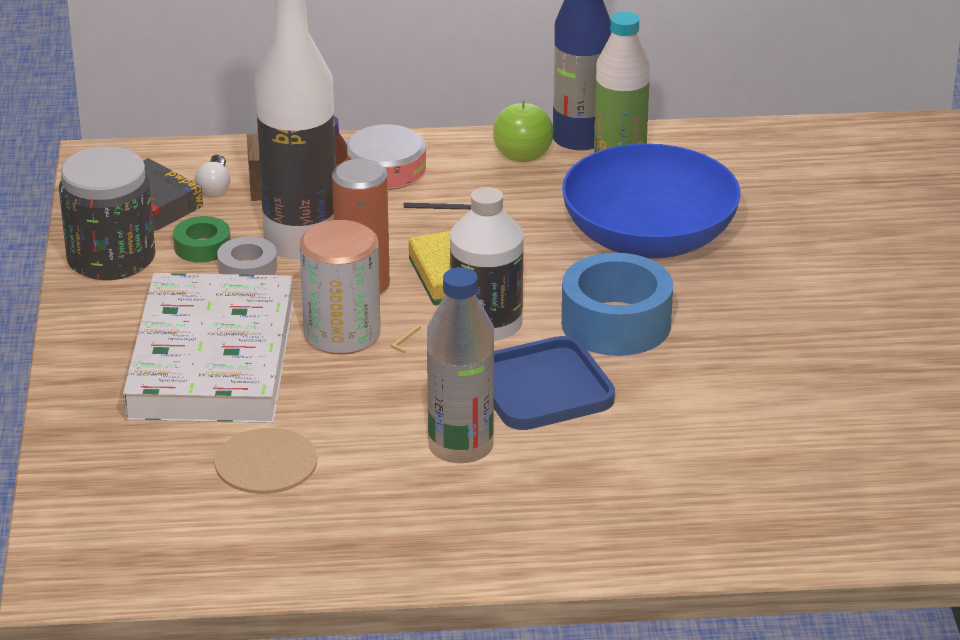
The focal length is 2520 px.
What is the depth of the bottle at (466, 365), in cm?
221.5
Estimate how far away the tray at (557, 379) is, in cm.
238.3
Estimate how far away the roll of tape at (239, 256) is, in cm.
252.0
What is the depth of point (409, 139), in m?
2.663
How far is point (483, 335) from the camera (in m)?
2.196
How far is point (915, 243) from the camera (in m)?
2.562
